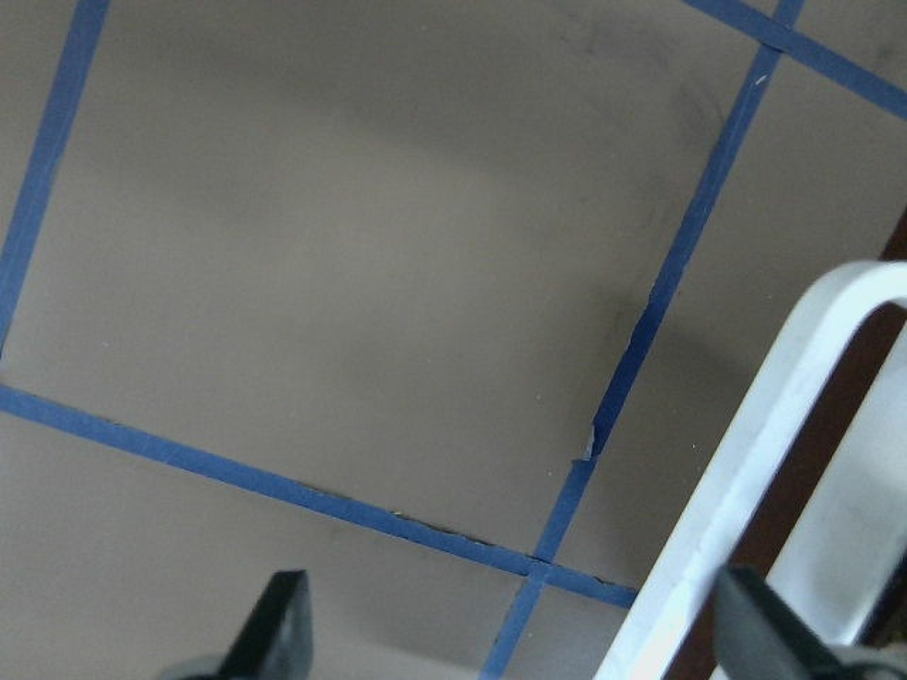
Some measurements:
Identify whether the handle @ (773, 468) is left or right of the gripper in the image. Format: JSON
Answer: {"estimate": "right"}
